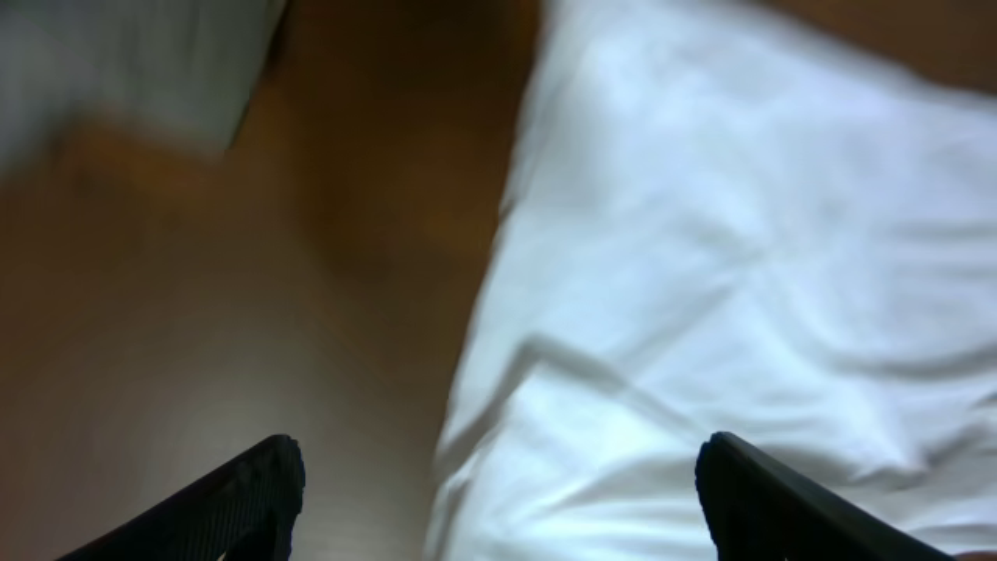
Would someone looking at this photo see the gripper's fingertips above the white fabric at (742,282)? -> no
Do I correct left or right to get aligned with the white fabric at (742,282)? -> right
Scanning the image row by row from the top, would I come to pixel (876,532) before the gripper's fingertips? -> no
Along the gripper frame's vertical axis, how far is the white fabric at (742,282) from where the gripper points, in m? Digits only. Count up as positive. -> -0.057
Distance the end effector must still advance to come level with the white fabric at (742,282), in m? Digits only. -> 0.192
